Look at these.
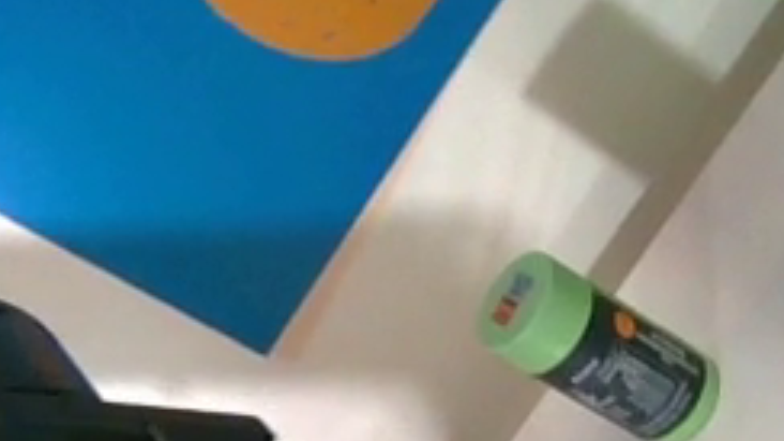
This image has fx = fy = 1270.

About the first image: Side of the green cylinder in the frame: right.
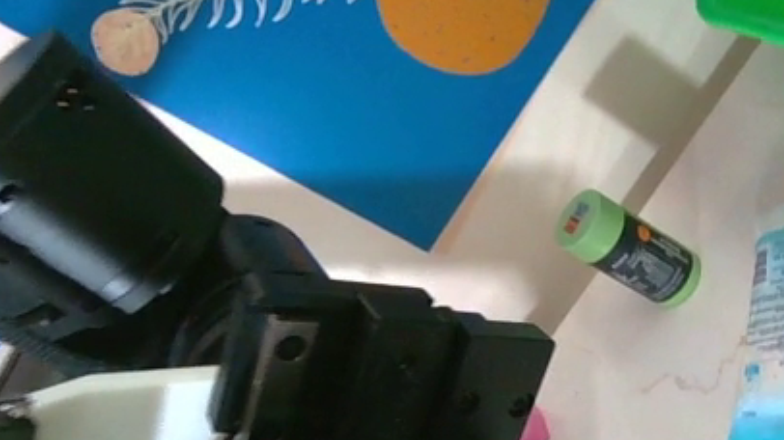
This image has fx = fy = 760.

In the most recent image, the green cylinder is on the right.
